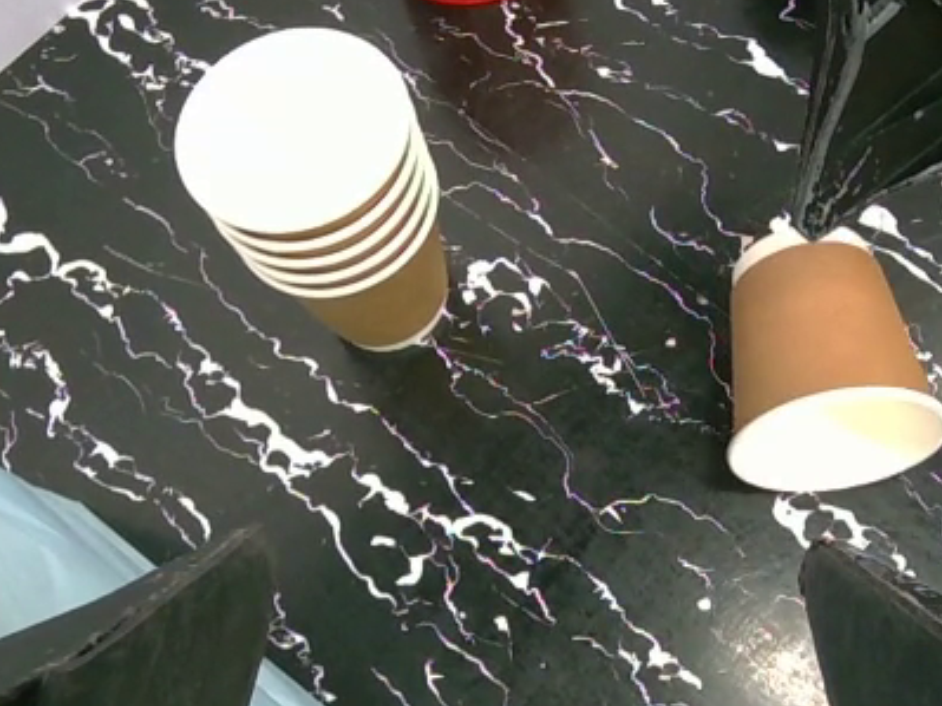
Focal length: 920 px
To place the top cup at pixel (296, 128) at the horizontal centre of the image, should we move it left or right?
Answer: right
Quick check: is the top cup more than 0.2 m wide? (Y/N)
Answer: N.
